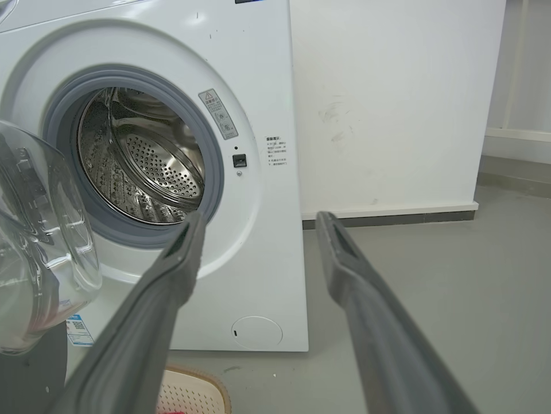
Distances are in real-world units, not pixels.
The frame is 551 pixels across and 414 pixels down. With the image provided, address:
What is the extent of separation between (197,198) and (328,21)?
70.6cm

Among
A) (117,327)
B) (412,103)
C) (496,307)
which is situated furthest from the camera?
(412,103)

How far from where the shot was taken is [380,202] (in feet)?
3.728

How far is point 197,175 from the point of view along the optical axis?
0.906m

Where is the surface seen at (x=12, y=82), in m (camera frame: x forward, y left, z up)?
(0.433, 0.446, 0.212)

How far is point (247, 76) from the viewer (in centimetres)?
41.6

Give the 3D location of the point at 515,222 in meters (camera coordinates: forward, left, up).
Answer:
(1.123, -0.921, -0.060)

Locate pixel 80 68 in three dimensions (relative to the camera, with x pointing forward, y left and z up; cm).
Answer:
(43.0, 31.8, 22.5)

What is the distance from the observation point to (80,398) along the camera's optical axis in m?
0.051

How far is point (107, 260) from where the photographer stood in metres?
0.588

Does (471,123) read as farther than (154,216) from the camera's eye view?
Yes

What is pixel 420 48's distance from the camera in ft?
3.027

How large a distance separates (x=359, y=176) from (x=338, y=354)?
0.642 metres

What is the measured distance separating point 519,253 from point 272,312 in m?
0.881

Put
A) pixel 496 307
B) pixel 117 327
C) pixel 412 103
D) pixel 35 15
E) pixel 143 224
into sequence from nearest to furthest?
1. pixel 117 327
2. pixel 35 15
3. pixel 143 224
4. pixel 496 307
5. pixel 412 103

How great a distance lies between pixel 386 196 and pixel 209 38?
0.917 m

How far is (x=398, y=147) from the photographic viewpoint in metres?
1.050

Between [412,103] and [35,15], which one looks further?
[412,103]

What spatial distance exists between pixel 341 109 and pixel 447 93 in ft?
1.155

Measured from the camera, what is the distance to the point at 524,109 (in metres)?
1.282

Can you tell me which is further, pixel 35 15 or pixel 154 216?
pixel 154 216

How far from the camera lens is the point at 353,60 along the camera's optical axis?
36.92 inches

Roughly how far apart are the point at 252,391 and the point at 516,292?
76.6cm
